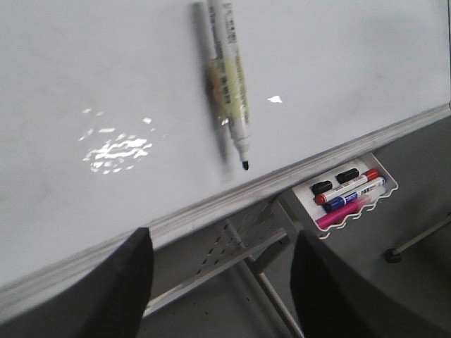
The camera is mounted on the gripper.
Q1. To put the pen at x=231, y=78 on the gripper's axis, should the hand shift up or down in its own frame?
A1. Up

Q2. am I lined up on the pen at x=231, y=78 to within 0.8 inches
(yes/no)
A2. No

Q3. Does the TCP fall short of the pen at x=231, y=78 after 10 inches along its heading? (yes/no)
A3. No

